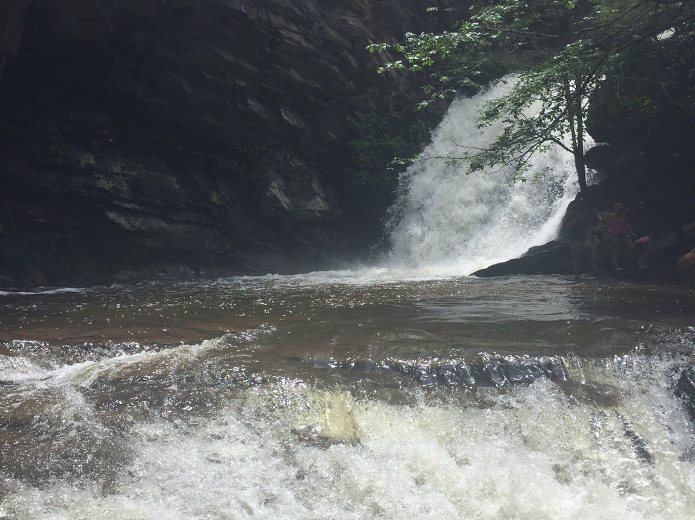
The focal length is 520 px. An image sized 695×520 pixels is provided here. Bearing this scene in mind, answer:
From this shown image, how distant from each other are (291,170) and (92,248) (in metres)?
5.58

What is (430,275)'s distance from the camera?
11672 mm

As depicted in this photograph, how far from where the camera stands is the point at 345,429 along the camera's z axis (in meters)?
3.92

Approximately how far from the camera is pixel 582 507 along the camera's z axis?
3.50 meters

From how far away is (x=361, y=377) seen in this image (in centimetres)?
443

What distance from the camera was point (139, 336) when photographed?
223 inches

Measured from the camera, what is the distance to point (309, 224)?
1527 cm

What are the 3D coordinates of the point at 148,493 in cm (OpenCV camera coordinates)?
(-124, 146, 327)

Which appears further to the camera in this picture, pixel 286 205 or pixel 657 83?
pixel 286 205

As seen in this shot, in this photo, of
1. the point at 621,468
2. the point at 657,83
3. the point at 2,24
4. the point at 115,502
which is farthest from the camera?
the point at 657,83

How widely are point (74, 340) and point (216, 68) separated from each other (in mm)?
8603

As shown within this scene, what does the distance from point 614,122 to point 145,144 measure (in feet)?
36.9

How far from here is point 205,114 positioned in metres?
13.0

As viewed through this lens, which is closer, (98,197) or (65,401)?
(65,401)

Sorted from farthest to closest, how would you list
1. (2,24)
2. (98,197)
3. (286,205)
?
(286,205)
(98,197)
(2,24)

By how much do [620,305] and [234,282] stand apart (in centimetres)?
805

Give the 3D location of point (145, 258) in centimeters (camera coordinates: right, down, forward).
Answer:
(-506, -4, 1309)

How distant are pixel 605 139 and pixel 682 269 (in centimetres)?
678

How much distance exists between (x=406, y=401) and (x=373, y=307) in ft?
10.2

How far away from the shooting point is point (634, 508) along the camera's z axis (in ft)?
11.6

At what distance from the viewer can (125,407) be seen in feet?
13.0

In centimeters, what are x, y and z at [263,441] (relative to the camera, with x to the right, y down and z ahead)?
(-60, 130, 377)

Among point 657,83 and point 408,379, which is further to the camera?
point 657,83
